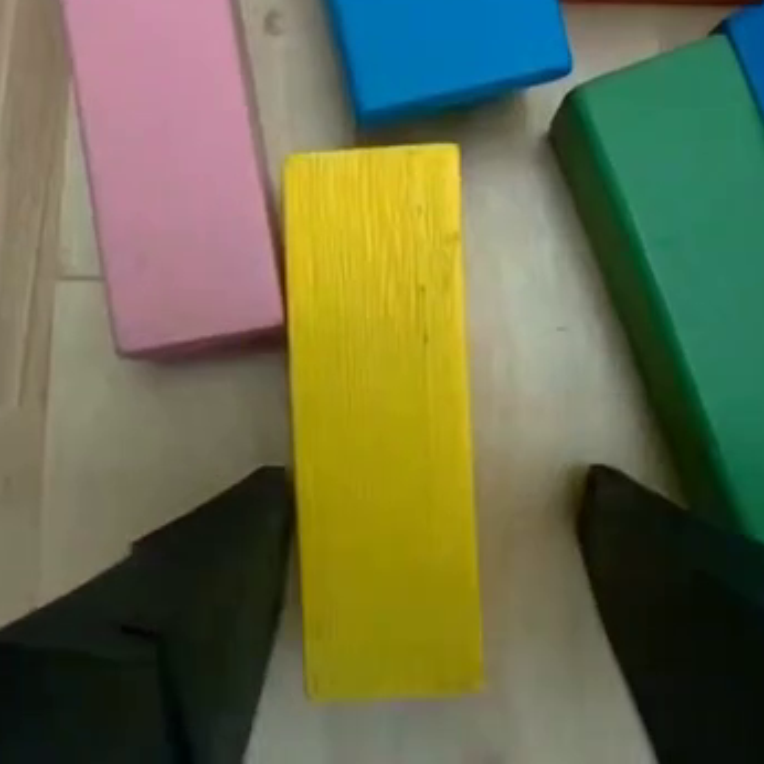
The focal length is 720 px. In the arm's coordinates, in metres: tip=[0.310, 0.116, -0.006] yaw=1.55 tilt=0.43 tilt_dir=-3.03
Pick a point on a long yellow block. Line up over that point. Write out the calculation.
Long yellow block: pixel (374, 414)
Spot straight below the gripper: (446, 492)
Error right in the picture ≈ -0.010 m
Error up in the picture ≈ 0.012 m
Picture right, in the arm's axes = (cos(yaw), sin(yaw)) = (cos(1.55), sin(1.55)) = (0.021, 1.000)
Picture up, in the arm's axes = (-sin(yaw), cos(yaw)) = (-1.000, 0.021)
Move = error right · picture right + error up · picture up = -0.010 · (0.021, 1.000) + 0.012 · (-1.000, 0.021) = (-0.012, -0.010) m
Target = tip + move = (0.310, 0.116) + (-0.012, -0.010) = (0.298, 0.106) m
Distance to move = √((-0.012)² + (-0.010)²) = 0.016 m
Lined up to begin with (within 0.02 m)? 0.016 < 0.02, so yes
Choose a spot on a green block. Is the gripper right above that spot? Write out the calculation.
Green block: pixel (727, 345)
Spot straight below the gripper: (446, 492)
Error right in the picture ≈ 0.040 m
Error up in the picture ≈ 0.021 m
Picture right, in the arm's axes = (cos(yaw), sin(yaw)) = (cos(1.55), sin(1.55)) = (0.021, 1.000)
Picture up, in the arm's axes = (-sin(yaw), cos(yaw)) = (-1.000, 0.021)
Move = error right · picture right + error up · picture up = 0.040 · (0.021, 1.000) + 0.021 · (-1.000, 0.021) = (-0.020, 0.040) m
Target = tip + move = (0.310, 0.116) + (-0.020, 0.040) = (0.290, 0.156) m
Distance to move = √((-0.020)² + 0.040²) = 0.045 m
Lined up (within 0.02 m)? 0.045 ≥ 0.02, so no
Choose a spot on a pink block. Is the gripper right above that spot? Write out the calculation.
Pink block: pixel (171, 155)
Spot straight below the gripper: (446, 492)
Error right in the picture ≈ -0.039 m
Error up in the picture ≈ 0.049 m
Picture right, in the arm's axes = (cos(yaw), sin(yaw)) = (cos(1.55), sin(1.55)) = (0.021, 1.000)
Picture up, in the arm's axes = (-sin(yaw), cos(yaw)) = (-1.000, 0.021)
Move = error right · picture right + error up · picture up = -0.039 · (0.021, 1.000) + 0.049 · (-1.000, 0.021) = (-0.050, -0.038) m
Target = tip + move = (0.310, 0.116) + (-0.050, -0.038) = (0.260, 0.078) m
Distance to move = √((-0.050)² + (-0.038)²) = 0.063 m
Lined up (within 0.02 m)? 0.063 ≥ 0.02, so no
